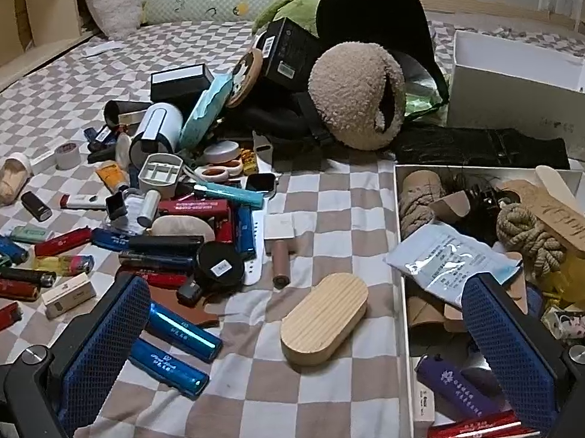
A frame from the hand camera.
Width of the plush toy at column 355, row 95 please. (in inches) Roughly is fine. 5
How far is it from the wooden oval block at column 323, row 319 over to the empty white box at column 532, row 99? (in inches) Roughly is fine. 18
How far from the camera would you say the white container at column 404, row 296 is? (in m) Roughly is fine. 0.27
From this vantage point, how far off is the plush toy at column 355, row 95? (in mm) 469
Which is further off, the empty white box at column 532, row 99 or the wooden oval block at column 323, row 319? empty white box
